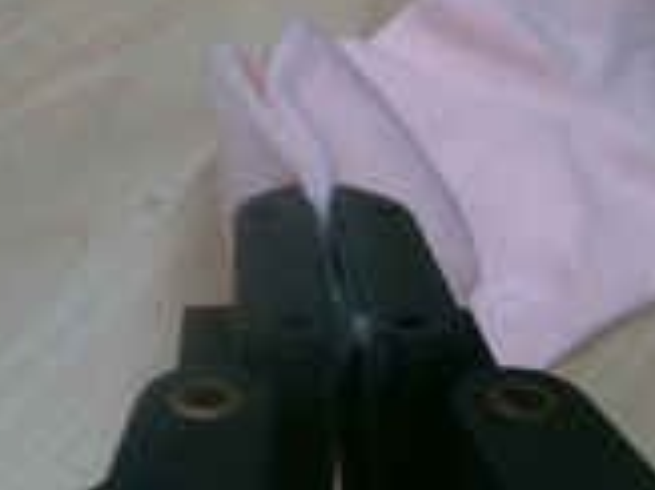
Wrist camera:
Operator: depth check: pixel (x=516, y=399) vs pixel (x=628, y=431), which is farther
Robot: pixel (x=628, y=431)
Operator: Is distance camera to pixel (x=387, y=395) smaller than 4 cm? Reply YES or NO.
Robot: NO
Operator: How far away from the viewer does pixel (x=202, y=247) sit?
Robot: about 17.6 cm
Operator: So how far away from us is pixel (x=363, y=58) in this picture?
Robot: about 19.7 cm
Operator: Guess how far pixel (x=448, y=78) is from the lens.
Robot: about 19.9 cm
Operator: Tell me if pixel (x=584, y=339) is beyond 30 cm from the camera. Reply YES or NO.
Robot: NO
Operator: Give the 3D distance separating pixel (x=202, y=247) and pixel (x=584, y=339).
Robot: about 8.1 cm
